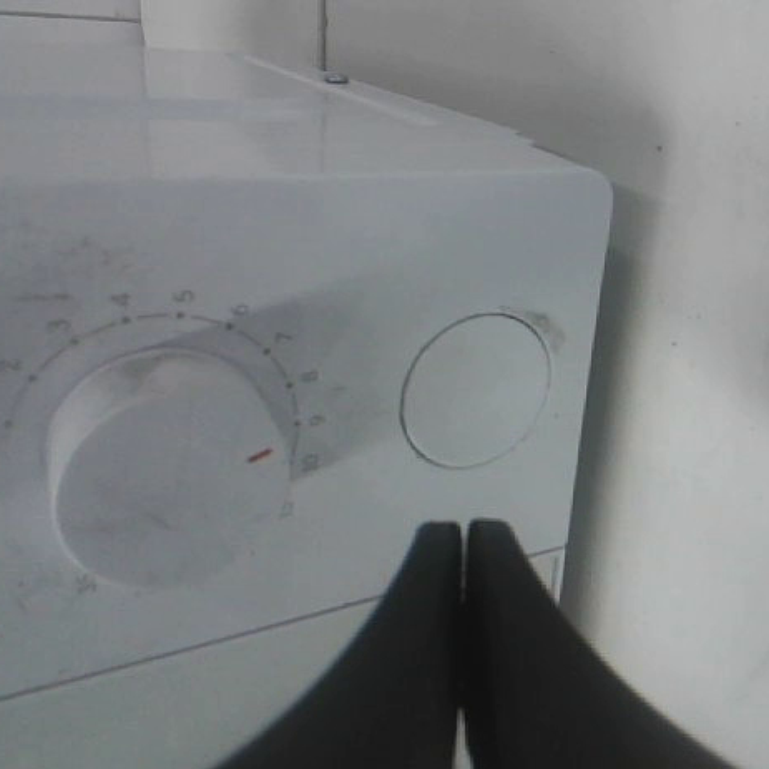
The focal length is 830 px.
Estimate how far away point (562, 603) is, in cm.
24.2
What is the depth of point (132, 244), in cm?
14.1
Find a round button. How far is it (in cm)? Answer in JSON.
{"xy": [475, 391], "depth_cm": 18.4}
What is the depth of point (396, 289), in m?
0.166
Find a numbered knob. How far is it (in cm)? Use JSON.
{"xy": [168, 472], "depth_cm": 14.1}
